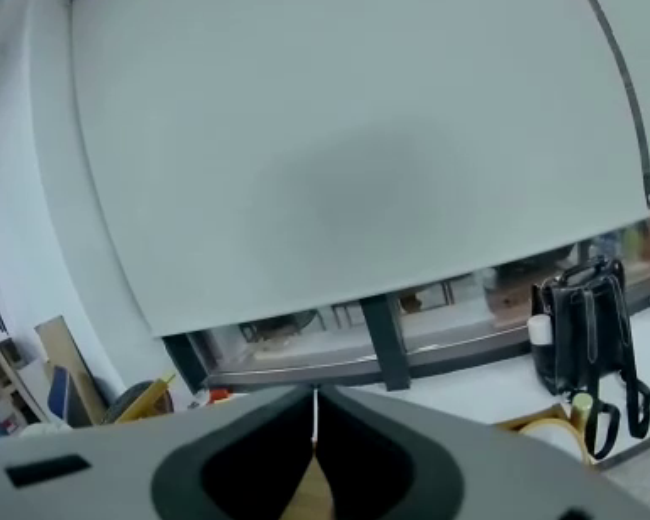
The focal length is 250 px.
| depth to pixel x=414, y=113 | 50.9 centimeters |
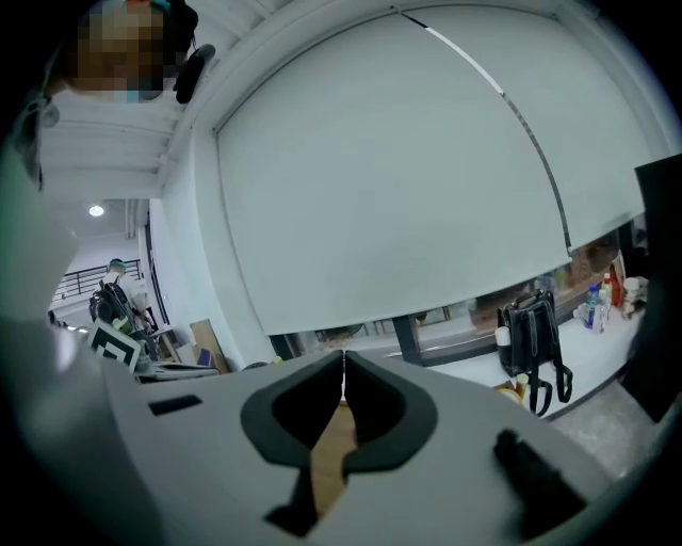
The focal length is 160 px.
| depth to pixel x=306, y=336 | 134.6 centimeters |
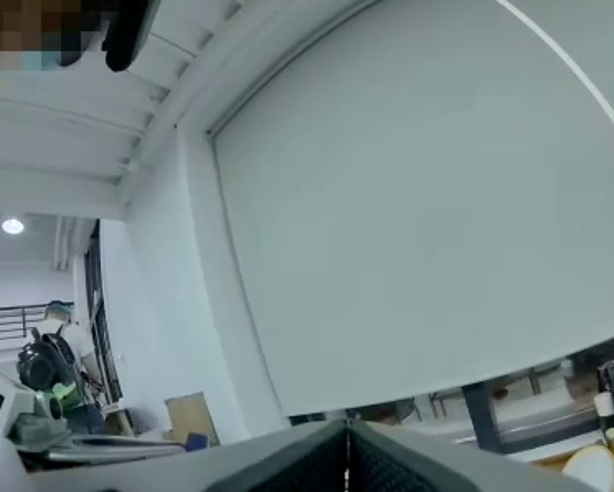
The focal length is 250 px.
| depth to pixel x=449, y=210 | 77.2 centimeters |
